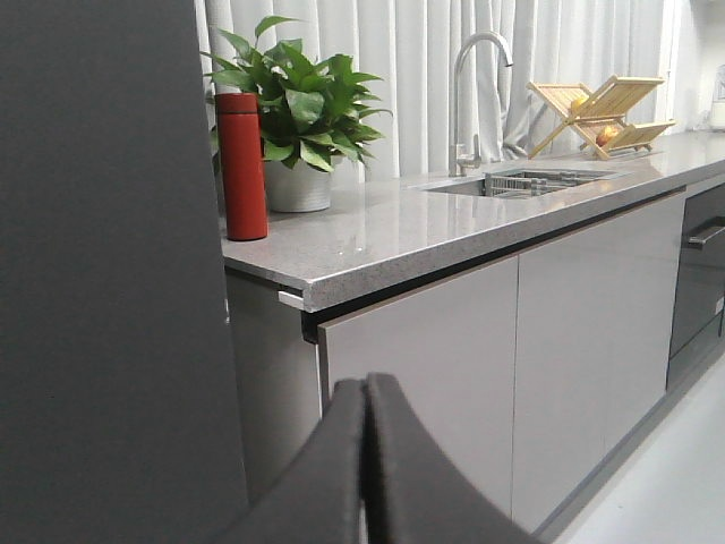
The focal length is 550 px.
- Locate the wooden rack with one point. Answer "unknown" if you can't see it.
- (595, 108)
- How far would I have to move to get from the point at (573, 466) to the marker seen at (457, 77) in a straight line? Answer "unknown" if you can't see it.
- unknown
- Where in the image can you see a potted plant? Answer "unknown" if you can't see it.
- (300, 126)
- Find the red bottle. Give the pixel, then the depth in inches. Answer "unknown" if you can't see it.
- (240, 164), 35.8 in
